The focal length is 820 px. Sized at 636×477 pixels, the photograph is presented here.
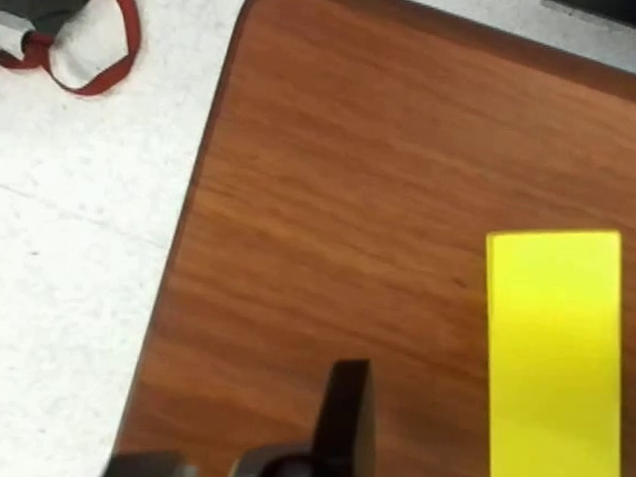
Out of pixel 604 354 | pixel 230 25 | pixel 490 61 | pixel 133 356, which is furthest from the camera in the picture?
pixel 133 356

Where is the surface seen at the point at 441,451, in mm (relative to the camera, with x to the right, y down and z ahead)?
(30, 53, 196)

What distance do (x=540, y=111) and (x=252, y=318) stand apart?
87mm

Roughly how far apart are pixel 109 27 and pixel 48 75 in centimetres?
10.0

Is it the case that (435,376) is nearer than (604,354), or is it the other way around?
(604,354)

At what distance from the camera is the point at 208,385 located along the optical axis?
213 millimetres

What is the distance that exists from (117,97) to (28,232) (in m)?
0.212

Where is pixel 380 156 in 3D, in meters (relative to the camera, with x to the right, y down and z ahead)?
(0.015, -0.020, 0.198)

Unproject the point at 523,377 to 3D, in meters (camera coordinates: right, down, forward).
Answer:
(0.044, 0.030, 0.170)

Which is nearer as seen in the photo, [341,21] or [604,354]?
[604,354]

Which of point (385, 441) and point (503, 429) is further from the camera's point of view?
point (385, 441)

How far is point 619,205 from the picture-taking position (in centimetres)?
18.1

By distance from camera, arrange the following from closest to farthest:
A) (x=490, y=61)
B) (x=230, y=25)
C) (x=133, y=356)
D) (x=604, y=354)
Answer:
(x=604, y=354) → (x=490, y=61) → (x=230, y=25) → (x=133, y=356)

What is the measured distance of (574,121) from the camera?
18.4cm

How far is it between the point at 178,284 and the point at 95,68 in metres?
0.914

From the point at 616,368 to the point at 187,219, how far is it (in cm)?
11.2

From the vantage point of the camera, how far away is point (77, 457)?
3.677 feet

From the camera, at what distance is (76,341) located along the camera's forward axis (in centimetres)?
110.7

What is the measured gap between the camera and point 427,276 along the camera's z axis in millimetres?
195

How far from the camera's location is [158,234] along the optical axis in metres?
1.061

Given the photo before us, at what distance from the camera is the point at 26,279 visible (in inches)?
44.16

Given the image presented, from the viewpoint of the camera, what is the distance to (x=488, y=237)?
0.177 m

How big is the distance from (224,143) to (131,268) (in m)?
0.894
